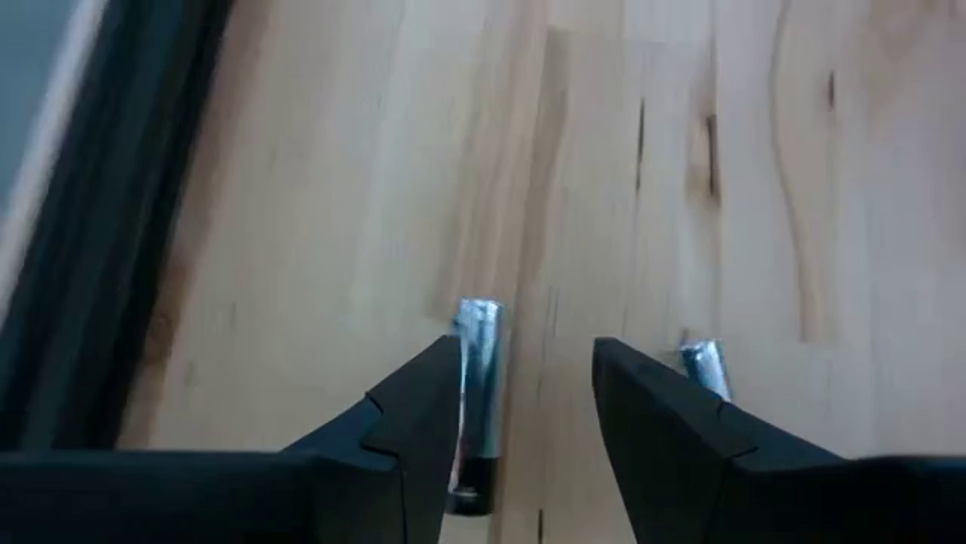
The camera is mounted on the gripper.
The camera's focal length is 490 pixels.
the dark duracell battery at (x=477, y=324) left-right offset from the fingertips: 13 mm left
tool-frame up/down offset to the dark duracell battery: 1 mm up
the dark duracell battery approach-axis distance ahead of gripper: 18 mm
